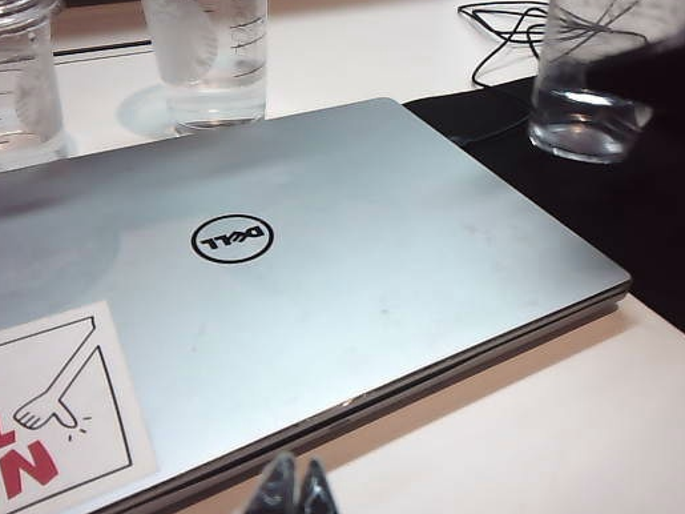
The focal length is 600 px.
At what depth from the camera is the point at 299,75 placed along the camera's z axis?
51.8 centimetres

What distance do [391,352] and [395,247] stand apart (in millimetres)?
70

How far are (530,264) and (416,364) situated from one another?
9.0 centimetres

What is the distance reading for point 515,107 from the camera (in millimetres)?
472

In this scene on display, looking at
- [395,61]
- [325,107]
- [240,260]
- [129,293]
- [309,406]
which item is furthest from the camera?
[395,61]

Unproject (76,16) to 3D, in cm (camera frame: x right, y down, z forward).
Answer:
(-26.9, -24.3, 61.4)

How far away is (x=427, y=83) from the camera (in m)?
0.515

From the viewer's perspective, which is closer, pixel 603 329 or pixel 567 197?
pixel 603 329

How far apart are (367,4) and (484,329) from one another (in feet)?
1.741

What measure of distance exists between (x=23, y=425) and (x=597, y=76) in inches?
12.86

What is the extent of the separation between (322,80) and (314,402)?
1.136ft

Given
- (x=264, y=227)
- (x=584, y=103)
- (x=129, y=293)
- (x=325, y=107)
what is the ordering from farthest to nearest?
(x=325, y=107) > (x=584, y=103) > (x=264, y=227) > (x=129, y=293)

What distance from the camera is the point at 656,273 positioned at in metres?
0.319

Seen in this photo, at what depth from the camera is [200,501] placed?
219mm

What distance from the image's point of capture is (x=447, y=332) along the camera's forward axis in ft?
0.854

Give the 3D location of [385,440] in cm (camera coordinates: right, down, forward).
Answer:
(1.7, 7.2, 24.0)

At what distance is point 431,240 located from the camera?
309 millimetres

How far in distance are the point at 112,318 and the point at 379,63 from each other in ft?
1.225

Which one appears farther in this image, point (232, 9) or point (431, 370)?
point (232, 9)

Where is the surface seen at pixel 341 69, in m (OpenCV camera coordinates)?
(-0.001, -0.166, 0.530)

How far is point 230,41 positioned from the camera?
365 millimetres

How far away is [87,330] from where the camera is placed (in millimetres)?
254

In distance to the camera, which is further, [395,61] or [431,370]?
[395,61]
